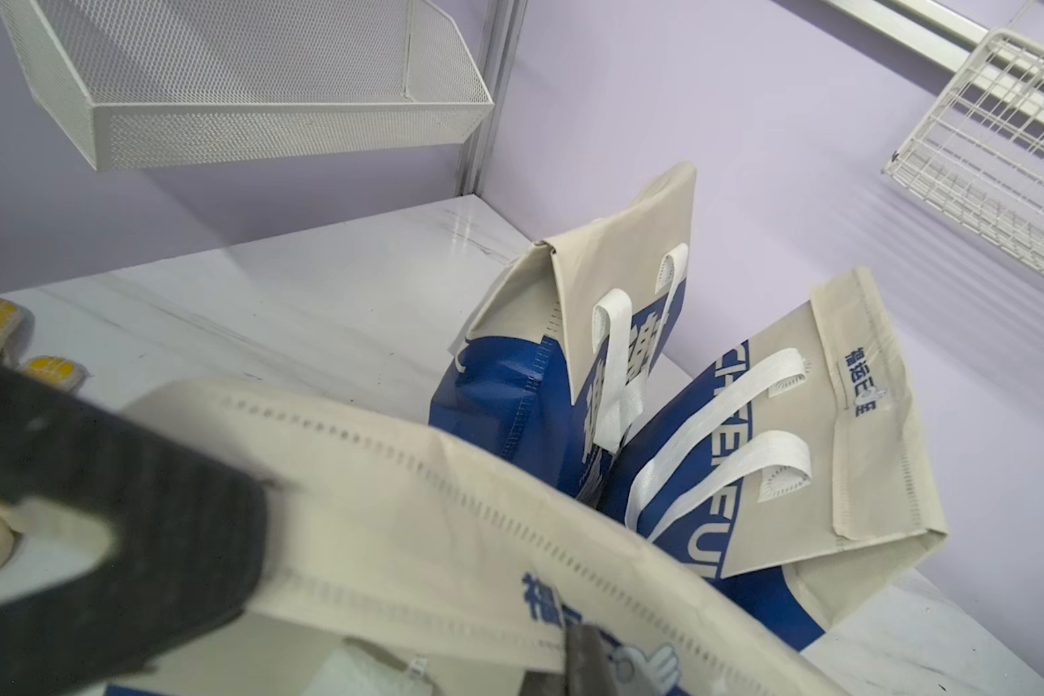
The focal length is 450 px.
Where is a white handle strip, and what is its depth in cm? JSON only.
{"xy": [774, 374], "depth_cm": 27.3}
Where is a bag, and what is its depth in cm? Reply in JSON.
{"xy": [774, 481], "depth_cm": 22.5}
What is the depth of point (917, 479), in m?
0.165
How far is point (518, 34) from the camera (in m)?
0.607
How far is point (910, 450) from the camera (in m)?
0.177
